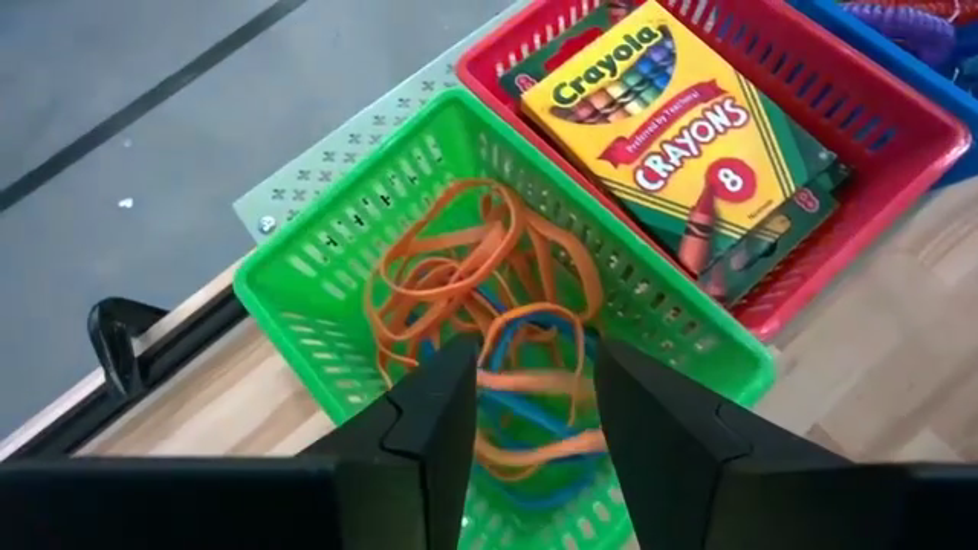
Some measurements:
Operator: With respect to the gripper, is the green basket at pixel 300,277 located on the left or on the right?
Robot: Left!
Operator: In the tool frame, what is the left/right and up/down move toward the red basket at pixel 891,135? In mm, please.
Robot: It's 138 millimeters to the right and 43 millimeters up.
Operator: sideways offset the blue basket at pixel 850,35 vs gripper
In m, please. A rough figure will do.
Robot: Approximately 0.12 meters to the right.
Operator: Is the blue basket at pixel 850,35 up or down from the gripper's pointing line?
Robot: Move the gripper up.
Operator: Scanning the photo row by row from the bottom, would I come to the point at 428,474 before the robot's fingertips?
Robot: Yes.
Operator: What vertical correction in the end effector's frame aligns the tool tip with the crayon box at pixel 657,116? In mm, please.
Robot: The up/down offset of the crayon box at pixel 657,116 from the tool axis, in the gripper's own frame, is 49 millimeters up.
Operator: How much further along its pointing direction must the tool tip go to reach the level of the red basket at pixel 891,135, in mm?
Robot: Still 94 millimeters.
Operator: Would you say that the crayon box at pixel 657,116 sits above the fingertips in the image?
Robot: Yes.
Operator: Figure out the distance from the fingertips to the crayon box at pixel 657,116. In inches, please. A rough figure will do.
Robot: Estimated at 5 inches.
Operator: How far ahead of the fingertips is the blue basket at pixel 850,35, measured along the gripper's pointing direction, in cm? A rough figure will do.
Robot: The blue basket at pixel 850,35 is 11 centimeters ahead.
